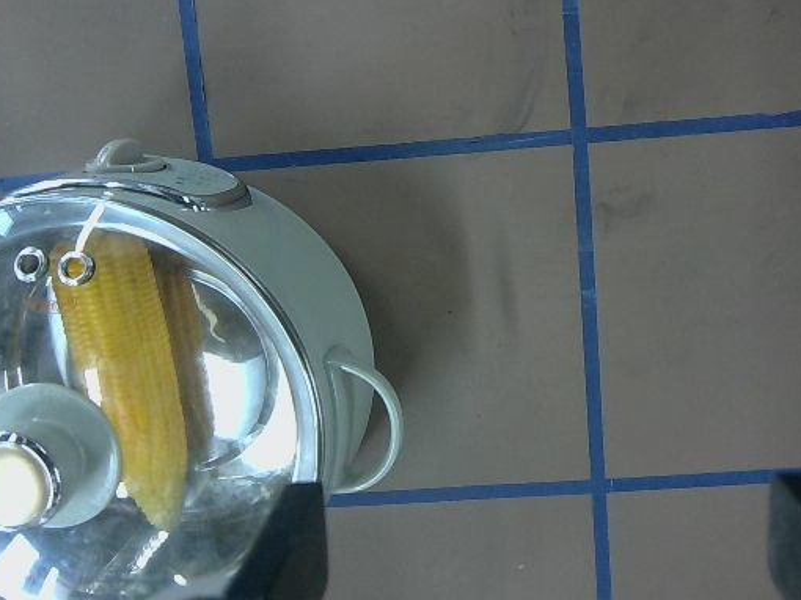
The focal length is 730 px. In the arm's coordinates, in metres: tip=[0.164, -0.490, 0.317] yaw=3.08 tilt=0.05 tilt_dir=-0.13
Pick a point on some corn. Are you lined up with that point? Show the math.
Corn: at (131, 366)
Where the gripper would land: (532, 268)
Offset right in the image ≈ -0.222 m
Offset up in the image ≈ -0.039 m
Image right, in the arm's axes = (cos(yaw), sin(yaw)) = (cos(3.08), sin(3.08)) = (-0.998, 0.062)
Image up, in the arm's axes = (-sin(yaw), cos(yaw)) = (-0.062, -0.998)
Move = offset right × image right + offset up × image up = -0.222 × (-0.998, 0.062) + (-0.039) × (-0.062, -0.998) = (0.224, 0.025) m
New position = tip + move = (0.164, -0.490) + (0.224, 0.025) = (0.388, -0.465) m
Length of the move = √(0.224² + 0.025²) = 0.225 m
Lined up (within 0.02 m)? 0.225 ≥ 0.02, so no
